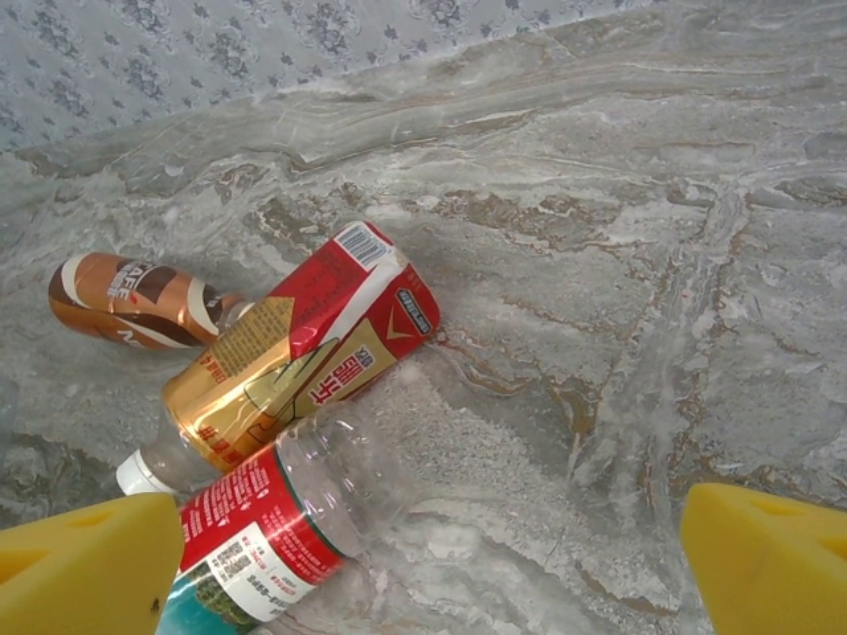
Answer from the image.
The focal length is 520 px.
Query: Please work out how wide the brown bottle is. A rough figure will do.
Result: 5 cm
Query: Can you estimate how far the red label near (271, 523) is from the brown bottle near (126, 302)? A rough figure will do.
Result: 20 cm
